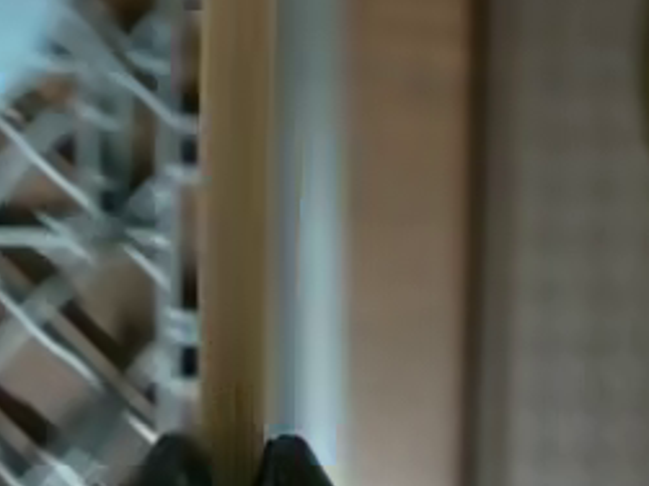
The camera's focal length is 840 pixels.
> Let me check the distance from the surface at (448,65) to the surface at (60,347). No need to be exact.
16 cm
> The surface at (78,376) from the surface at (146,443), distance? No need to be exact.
3 cm
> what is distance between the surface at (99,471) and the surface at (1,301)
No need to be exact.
6 cm
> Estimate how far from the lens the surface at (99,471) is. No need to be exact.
27 cm
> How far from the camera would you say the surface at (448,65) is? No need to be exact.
28 cm
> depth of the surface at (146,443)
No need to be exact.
27 cm
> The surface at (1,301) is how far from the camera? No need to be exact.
26 cm
